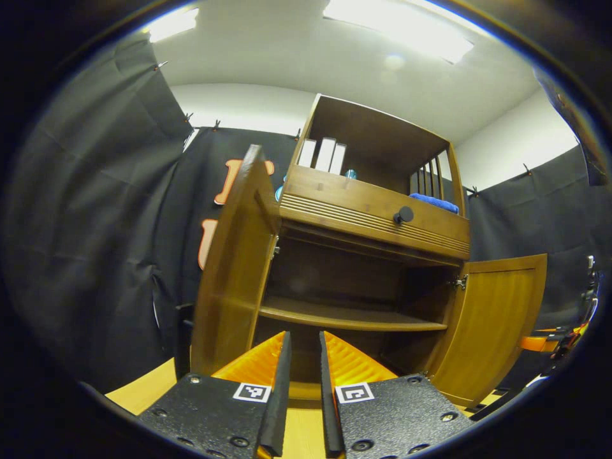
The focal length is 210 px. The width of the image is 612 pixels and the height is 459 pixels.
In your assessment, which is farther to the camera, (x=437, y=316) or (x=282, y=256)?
(x=282, y=256)

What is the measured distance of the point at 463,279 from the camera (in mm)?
447

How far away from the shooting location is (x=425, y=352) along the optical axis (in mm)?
474

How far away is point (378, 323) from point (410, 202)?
38.3cm

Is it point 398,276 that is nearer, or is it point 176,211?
point 398,276

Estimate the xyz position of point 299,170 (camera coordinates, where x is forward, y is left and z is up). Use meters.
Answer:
(0.480, 0.017, 0.164)

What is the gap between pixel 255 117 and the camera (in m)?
1.58

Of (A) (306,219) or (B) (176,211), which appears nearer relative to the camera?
(A) (306,219)

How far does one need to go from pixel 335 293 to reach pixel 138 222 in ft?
3.30

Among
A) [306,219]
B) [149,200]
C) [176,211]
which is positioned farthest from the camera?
[176,211]

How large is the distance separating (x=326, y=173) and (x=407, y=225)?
0.835 feet

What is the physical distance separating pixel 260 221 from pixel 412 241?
1.273 ft

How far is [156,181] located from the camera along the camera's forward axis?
0.85m

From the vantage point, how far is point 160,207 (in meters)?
0.91

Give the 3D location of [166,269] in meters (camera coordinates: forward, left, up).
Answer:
(0.910, 0.768, -0.244)

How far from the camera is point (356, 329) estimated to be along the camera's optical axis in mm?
416

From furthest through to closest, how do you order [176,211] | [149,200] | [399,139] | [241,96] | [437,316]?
1. [241,96]
2. [176,211]
3. [149,200]
4. [399,139]
5. [437,316]

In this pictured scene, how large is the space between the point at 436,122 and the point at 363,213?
2244mm

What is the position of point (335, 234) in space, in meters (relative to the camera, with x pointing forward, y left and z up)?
(0.463, -0.066, -0.012)

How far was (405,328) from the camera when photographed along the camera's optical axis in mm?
439

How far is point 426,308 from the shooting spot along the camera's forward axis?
22.69 inches

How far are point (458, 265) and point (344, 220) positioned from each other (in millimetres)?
399

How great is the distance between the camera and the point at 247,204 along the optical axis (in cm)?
18.9
